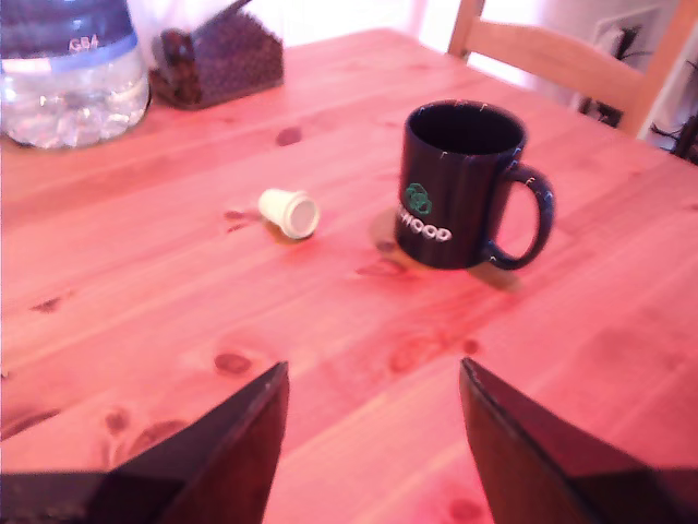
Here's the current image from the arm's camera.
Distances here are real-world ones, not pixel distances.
Input: The spot at pixel x=74, y=289 from the spot at pixel x=279, y=285, distance? Use a full sentence.
Output: The spot at pixel x=74, y=289 and the spot at pixel x=279, y=285 sit about 13.9 centimetres from each other.
Input: Find the real distance, not the image one, between the spot at pixel x=614, y=287 and the spot at pixel x=405, y=309. Use a full sentence.
Output: distance from the spot at pixel x=614, y=287 to the spot at pixel x=405, y=309 is roughly 15.5 centimetres
Input: At what distance from the camera does the spot at pixel x=244, y=107 appear? Use a full sentence.
Output: The camera sees the spot at pixel x=244, y=107 at a depth of 55.9 centimetres.
Input: Between the spot at pixel x=279, y=285 and the spot at pixel x=563, y=55, what's closest to the camera? Use a full sentence.
Output: In the depth comparison of the spot at pixel x=279, y=285 and the spot at pixel x=563, y=55, the closer one is the spot at pixel x=279, y=285.
Input: Could you check if the spot at pixel x=74, y=289 is closer to the camera than 17 centimetres?
Output: nope
Input: Seen from the camera, which is farther off, the spot at pixel x=84, y=75 or the spot at pixel x=614, y=287? Use a full sentence.
Output: Between the spot at pixel x=84, y=75 and the spot at pixel x=614, y=287, the more distant from the lens is the spot at pixel x=84, y=75.
Input: Camera distance of the spot at pixel x=405, y=309? Answer in a sentence.
Output: The distance from the camera to the spot at pixel x=405, y=309 comes out to 33.8 centimetres.
Input: The spot at pixel x=84, y=75 and the spot at pixel x=244, y=107: distance? Use a full sentence.
Output: The direct distance between the spot at pixel x=84, y=75 and the spot at pixel x=244, y=107 works out to 16.6 centimetres.
